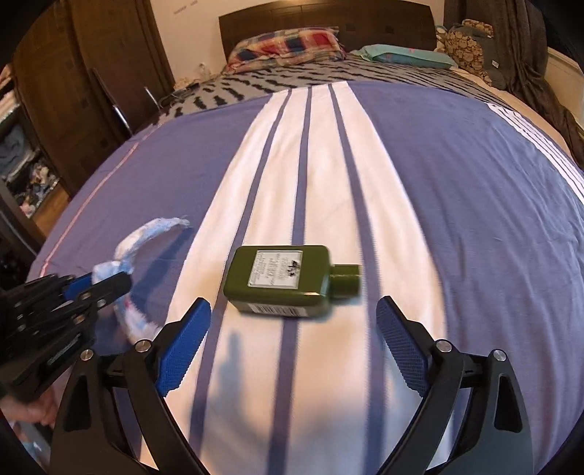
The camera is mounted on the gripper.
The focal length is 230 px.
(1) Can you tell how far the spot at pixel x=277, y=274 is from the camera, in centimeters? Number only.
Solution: 13
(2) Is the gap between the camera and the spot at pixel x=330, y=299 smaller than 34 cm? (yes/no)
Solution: yes
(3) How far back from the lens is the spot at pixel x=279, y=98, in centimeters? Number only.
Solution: 46
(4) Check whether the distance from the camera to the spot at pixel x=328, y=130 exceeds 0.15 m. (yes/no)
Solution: yes
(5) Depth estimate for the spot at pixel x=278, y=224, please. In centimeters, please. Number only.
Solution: 19
